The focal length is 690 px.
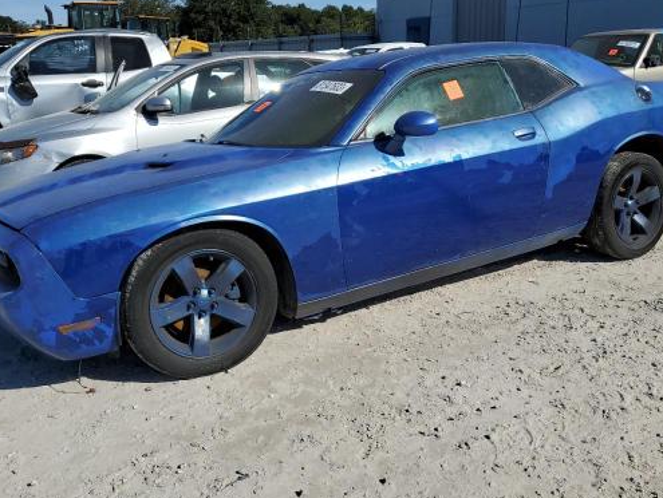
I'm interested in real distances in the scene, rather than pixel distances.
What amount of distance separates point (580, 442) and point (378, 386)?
3.03 feet

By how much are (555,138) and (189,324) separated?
2393 millimetres

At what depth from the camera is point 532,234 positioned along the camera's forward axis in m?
4.22

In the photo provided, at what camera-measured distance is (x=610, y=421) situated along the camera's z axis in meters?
2.86

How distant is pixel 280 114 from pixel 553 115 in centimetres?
166

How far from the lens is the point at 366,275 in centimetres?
366

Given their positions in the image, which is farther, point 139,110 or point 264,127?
point 139,110

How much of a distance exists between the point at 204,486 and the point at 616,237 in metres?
3.27

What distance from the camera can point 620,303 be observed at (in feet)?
13.3

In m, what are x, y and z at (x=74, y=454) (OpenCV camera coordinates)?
(-1.03, 0.82, 2.81)

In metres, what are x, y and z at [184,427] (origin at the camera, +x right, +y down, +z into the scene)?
(-0.62, 0.76, 2.96)

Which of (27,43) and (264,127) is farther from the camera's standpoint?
(27,43)

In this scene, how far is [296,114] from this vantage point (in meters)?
4.06

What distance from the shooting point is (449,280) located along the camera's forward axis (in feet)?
15.0

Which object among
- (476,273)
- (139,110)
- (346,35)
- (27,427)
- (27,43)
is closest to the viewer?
(27,427)

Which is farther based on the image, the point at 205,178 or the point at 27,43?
the point at 27,43

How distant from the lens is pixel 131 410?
3.13 m

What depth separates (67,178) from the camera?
3782 millimetres

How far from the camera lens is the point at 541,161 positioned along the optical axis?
13.4 ft

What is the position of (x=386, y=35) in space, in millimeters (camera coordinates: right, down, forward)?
(2708, -10529, 33943)

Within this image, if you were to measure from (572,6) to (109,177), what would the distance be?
20249 millimetres

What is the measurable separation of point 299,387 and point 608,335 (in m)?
1.66

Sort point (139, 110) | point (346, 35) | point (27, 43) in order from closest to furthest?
point (139, 110) → point (27, 43) → point (346, 35)
